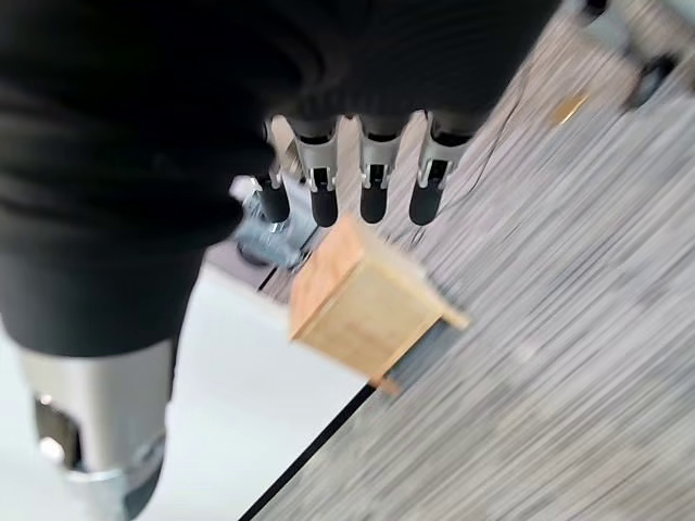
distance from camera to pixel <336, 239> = 41.3 in
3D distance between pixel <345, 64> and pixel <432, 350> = 40.9 in
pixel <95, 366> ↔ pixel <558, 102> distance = 57.2 in
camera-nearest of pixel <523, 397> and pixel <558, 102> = Pixel <523, 397>
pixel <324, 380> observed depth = 44.8 in
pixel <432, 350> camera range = 40.4 in
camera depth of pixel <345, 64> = 2.6 in
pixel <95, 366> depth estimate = 2.5 in
